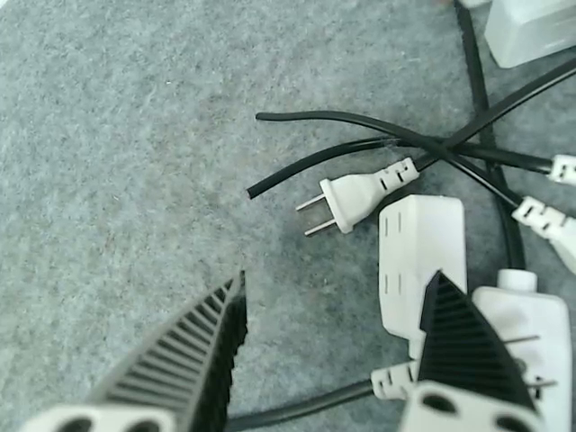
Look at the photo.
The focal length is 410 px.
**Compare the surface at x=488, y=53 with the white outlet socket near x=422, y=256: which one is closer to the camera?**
the white outlet socket near x=422, y=256

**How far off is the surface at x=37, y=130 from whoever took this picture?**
226 mm

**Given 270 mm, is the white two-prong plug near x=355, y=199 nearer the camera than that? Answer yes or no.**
yes

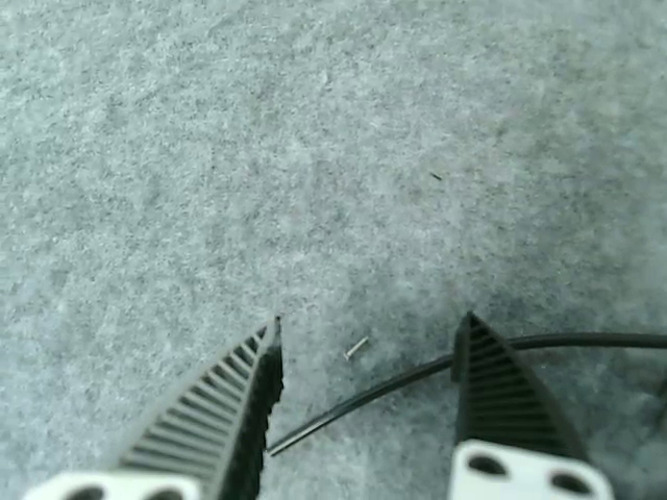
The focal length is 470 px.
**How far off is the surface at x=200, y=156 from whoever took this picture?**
165 mm

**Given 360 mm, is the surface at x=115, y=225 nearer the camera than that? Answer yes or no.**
yes

